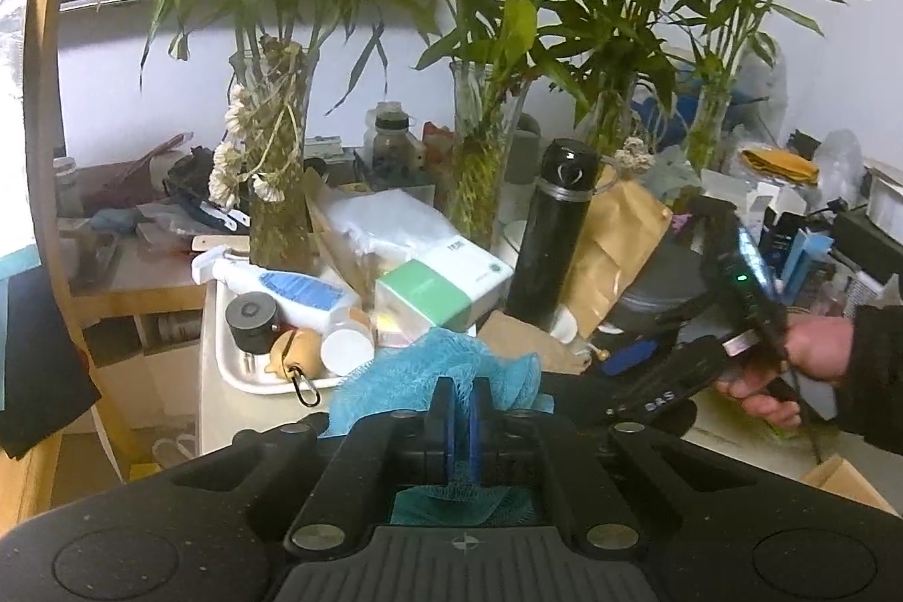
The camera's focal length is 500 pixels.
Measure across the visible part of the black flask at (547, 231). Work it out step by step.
Real span ≈ 5.9 cm
Edge pixels: (526, 226), (576, 239)
Apparent span = √((576 − 526)² + (239 − 226)²) = 52 px
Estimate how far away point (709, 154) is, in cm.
81.3
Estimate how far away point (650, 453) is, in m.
0.083
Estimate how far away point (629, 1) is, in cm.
65.1
